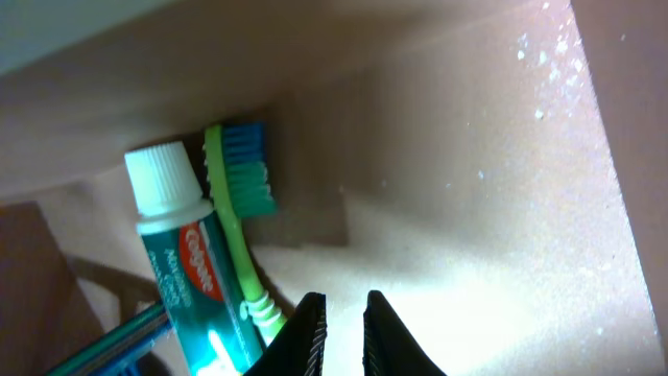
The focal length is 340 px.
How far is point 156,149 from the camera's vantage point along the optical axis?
0.095 meters

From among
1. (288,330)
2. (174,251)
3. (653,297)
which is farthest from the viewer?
(653,297)

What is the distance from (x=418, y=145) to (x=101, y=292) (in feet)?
0.401

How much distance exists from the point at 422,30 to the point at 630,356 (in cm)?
13.8

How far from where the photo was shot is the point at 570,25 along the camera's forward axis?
0.346ft

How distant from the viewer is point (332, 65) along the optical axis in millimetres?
104

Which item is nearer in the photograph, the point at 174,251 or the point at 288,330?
the point at 288,330

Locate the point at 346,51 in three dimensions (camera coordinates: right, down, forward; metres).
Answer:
(0.003, -0.041, 0.102)

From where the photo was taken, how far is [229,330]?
102mm

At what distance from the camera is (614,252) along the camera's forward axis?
0.117 metres

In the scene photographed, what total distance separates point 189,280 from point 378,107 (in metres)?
0.078

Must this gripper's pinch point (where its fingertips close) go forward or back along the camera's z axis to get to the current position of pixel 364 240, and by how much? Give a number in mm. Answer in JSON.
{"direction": "forward", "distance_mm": 22}

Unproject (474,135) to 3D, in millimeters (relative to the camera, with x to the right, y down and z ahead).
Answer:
(46, -18, 112)

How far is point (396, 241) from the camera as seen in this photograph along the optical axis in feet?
0.385

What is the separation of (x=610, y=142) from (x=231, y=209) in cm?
12.5

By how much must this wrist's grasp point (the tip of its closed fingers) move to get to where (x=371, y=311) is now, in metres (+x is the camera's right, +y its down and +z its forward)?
(0.009, -0.005, -0.016)

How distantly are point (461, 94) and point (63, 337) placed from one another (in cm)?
14.4

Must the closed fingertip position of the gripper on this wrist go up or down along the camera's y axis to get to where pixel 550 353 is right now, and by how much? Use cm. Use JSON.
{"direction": "down", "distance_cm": 2.7}

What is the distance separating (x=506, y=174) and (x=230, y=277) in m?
0.096

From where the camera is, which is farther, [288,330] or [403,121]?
[403,121]

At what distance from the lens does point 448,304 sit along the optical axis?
12.1cm

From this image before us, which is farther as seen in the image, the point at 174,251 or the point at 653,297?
the point at 653,297

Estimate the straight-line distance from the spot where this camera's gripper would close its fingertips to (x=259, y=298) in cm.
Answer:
3.0

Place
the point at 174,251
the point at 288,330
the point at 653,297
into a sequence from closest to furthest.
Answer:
the point at 288,330 < the point at 174,251 < the point at 653,297

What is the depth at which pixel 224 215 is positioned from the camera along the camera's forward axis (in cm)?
10.6

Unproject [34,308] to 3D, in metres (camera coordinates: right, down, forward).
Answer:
(-0.086, 0.034, 0.095)

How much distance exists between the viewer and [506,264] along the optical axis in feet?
0.388
